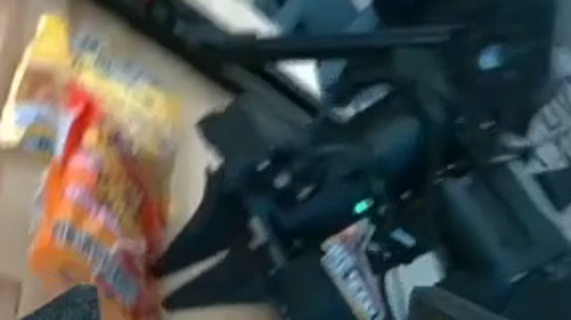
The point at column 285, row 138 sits 14.0 inches from the camera.
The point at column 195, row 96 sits 23.4 inches from the camera.
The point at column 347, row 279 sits 20.9 inches from the camera.
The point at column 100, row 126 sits 15.7 inches from the camera.
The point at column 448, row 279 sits 14.7 inches from the camera.
